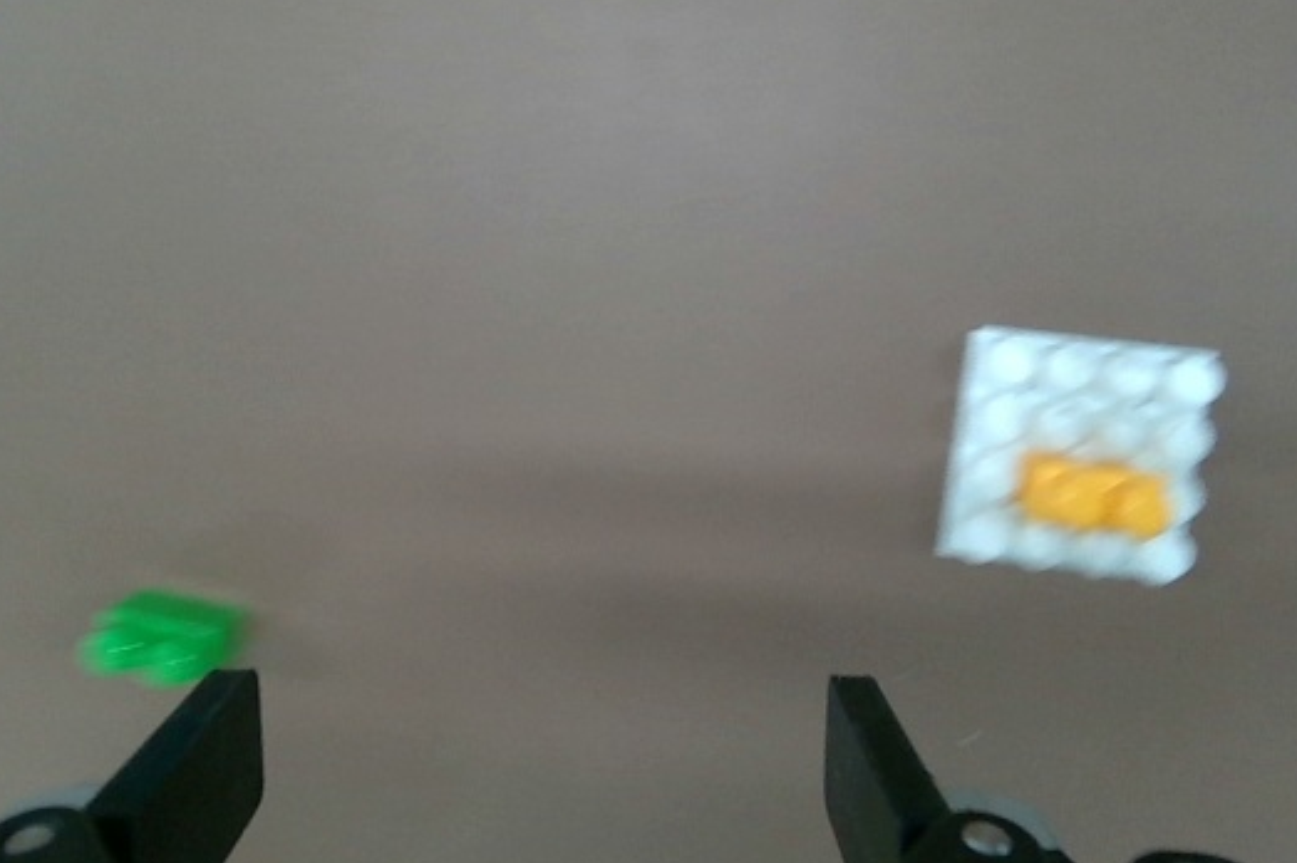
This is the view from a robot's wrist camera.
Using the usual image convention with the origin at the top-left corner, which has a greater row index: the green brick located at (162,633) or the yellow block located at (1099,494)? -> The green brick.
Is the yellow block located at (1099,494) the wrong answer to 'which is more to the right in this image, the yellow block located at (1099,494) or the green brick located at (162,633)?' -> No.
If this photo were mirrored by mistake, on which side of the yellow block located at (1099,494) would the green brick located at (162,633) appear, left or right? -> Right.
